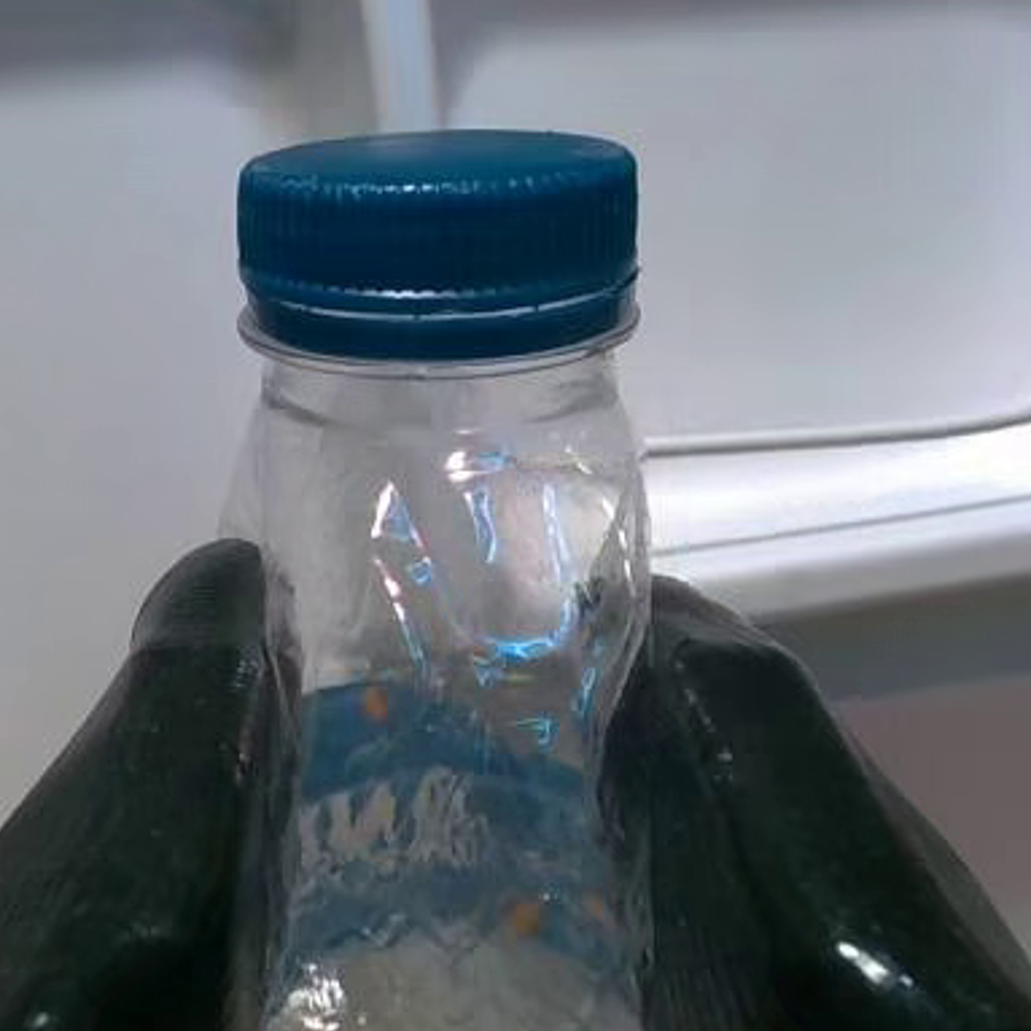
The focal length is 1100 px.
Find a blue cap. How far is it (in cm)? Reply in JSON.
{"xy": [434, 243], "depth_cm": 7.0}
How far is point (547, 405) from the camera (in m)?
0.08
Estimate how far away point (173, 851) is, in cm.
6.1
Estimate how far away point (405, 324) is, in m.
0.07
